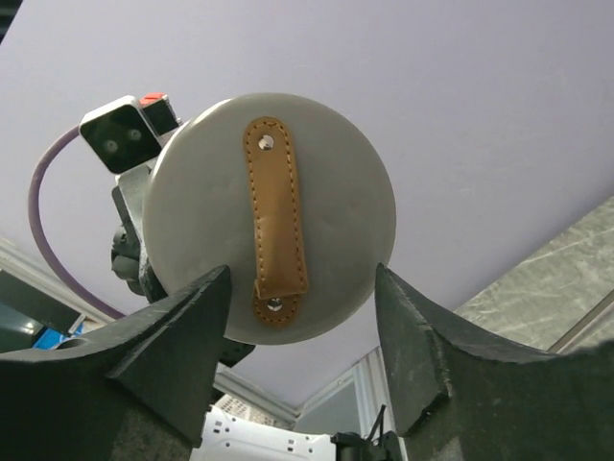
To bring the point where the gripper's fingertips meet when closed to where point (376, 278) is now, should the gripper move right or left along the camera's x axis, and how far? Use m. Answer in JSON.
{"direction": "right", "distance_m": 0.028}

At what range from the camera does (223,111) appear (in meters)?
0.139

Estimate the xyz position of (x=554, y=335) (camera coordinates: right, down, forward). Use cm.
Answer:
(36.0, 16.0, 55.9)

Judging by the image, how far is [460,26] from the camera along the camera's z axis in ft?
1.771

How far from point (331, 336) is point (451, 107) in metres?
0.517

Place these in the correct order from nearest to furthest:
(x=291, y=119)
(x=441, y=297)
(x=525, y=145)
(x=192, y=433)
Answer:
(x=192, y=433) < (x=291, y=119) < (x=525, y=145) < (x=441, y=297)

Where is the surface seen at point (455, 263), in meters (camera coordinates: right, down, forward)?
(0.274, 0.068, 0.731)

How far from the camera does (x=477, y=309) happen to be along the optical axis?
701 millimetres

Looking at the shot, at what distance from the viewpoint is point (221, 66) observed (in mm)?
560

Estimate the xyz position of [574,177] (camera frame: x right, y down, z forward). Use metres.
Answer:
(0.452, -0.089, 0.649)

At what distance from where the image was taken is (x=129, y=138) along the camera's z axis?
26.0 cm

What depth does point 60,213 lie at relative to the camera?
663mm

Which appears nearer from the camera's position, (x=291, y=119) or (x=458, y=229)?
(x=291, y=119)

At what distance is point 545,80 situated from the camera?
57.6cm

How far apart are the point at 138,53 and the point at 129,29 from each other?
32mm

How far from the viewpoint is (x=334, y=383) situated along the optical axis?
0.876 metres

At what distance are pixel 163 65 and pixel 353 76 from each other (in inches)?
11.19

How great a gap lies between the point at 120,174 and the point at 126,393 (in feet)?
0.768

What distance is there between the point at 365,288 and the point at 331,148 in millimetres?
56

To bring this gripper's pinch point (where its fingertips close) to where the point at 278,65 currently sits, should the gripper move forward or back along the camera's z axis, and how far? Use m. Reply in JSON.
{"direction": "forward", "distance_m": 0.411}

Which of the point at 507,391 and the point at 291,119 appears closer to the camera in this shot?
the point at 507,391

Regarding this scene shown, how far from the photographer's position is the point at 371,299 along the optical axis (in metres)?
0.770

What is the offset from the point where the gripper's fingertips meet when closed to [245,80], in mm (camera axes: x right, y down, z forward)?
(-99, -243, 420)

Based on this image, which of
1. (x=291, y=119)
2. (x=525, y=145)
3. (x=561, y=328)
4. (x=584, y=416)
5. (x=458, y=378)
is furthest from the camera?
(x=525, y=145)

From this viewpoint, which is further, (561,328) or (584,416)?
(561,328)

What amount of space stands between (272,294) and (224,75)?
1.674ft

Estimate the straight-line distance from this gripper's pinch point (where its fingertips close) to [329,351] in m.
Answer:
0.740
